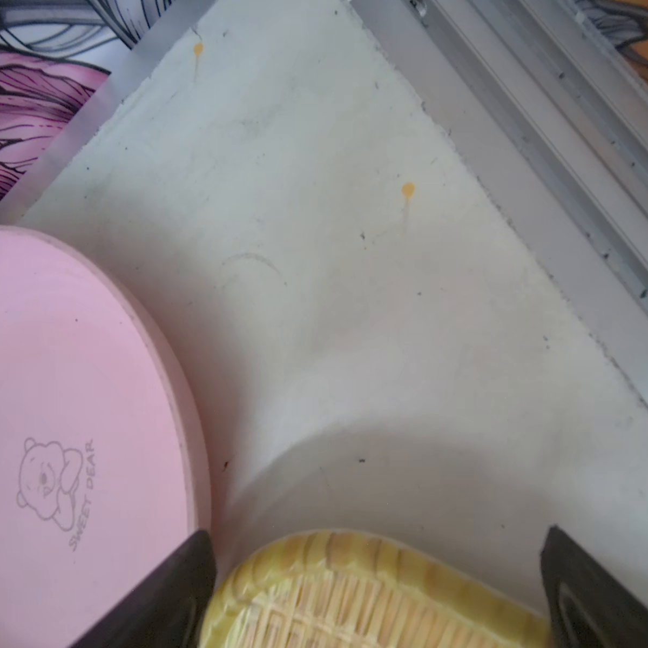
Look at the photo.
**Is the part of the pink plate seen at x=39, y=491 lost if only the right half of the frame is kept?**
yes

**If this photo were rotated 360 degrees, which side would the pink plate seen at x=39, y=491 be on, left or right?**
left

